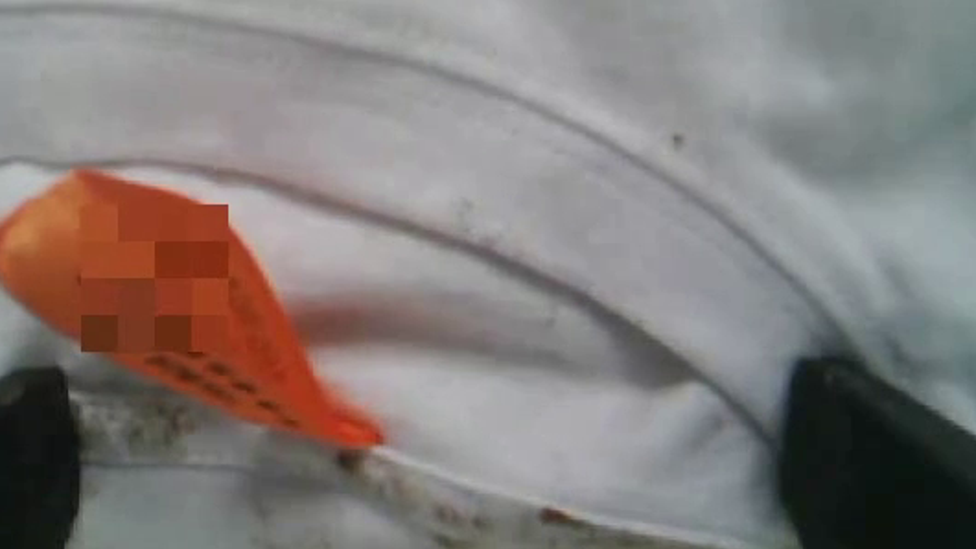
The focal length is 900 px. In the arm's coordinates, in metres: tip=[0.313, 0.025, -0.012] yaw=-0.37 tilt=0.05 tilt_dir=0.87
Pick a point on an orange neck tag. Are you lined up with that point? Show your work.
Orange neck tag: pixel (166, 303)
Going straight down, the gripper lands at: (432, 429)
Offset right in the image ≈ -0.031 m
Offset up in the image ≈ 0.024 m
Image right, in the arm's axes = (cos(yaw), sin(yaw)) = (cos(-0.37), sin(-0.37)) = (0.932, -0.362)
Image up, in the arm's axes = (-sin(yaw), cos(yaw)) = (0.362, 0.932)
Move = offset right × image right + offset up × image up = -0.031 × (0.932, -0.362) + 0.024 × (0.362, 0.932) = (-0.020, 0.034) m
New position = tip + move = (0.313, 0.025) + (-0.020, 0.034) = (0.293, 0.059) m
Length of the move = √((-0.020)² + 0.034²) = 0.039 m
Lined up (within 0.02 m)? 0.039 ≥ 0.02, so no
